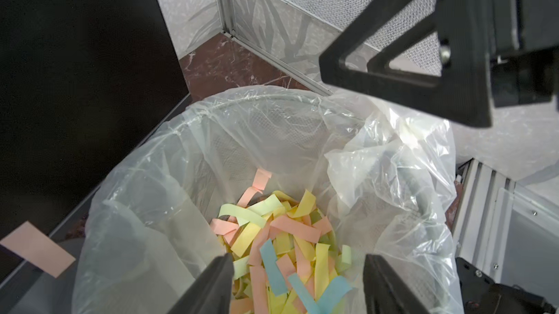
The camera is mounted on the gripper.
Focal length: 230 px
> How far the fingers are from the blue sticky note at [267, 252]? No need to be exact.
About 25 cm from the blue sticky note at [267, 252].
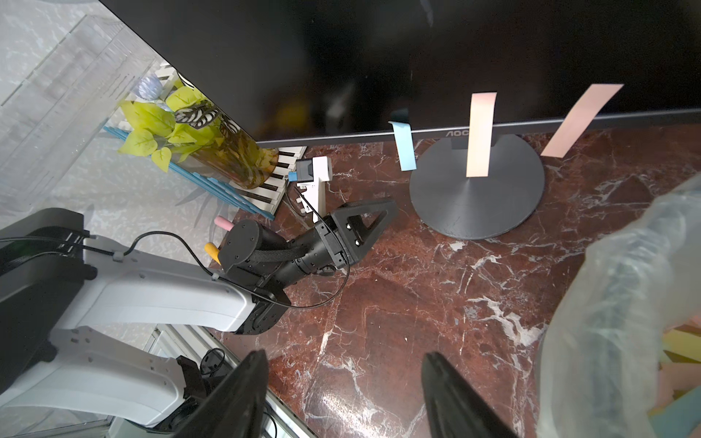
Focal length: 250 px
> How far the fingers are from the pink sticky note at [600, 93]? No need to be exact.
About 27 cm from the pink sticky note at [600, 93].
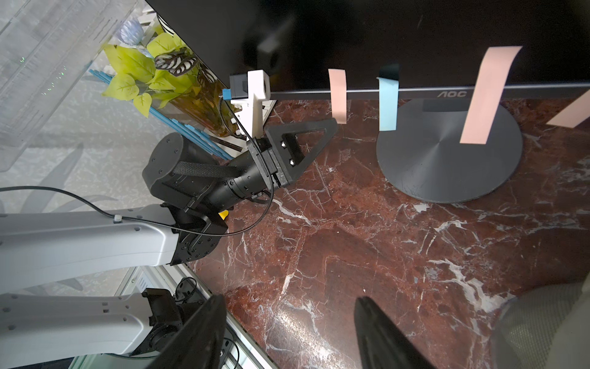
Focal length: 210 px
> How far the fingers are from the blue sticky note at [388, 85]? No need to be exact.
About 23 cm from the blue sticky note at [388, 85].
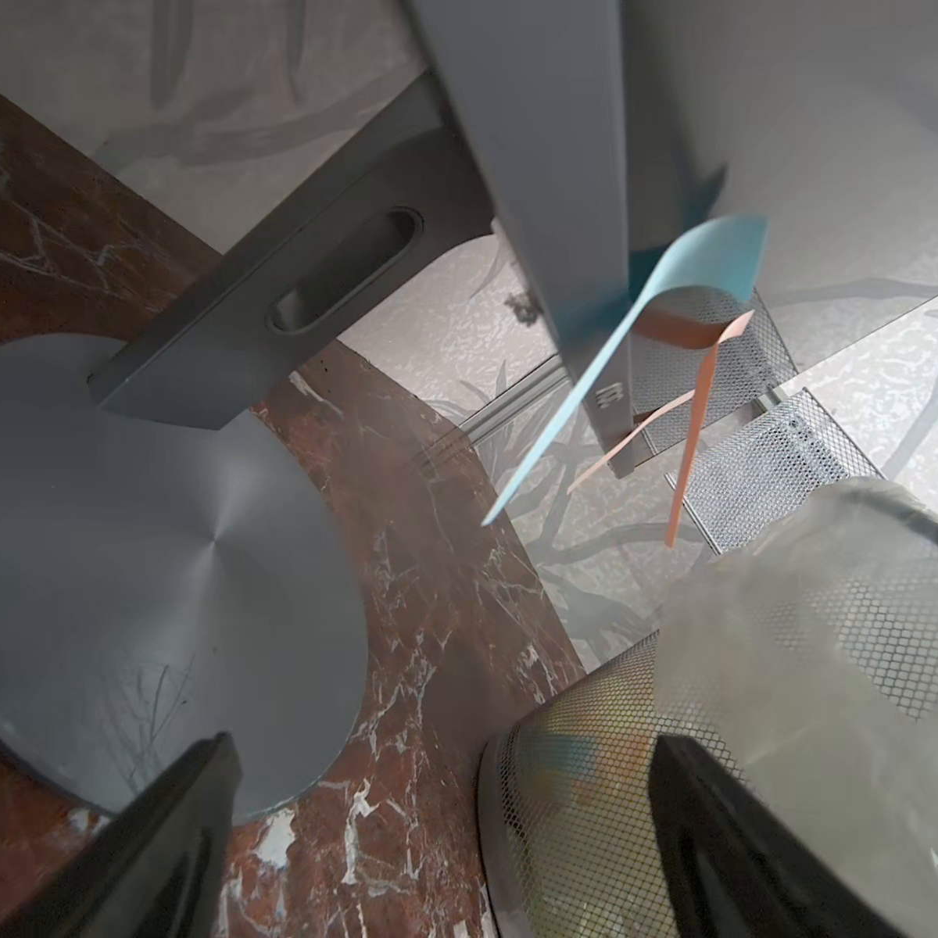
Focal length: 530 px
> How far the fingers are from the blue sticky note? No need to be exact.
About 10 cm from the blue sticky note.
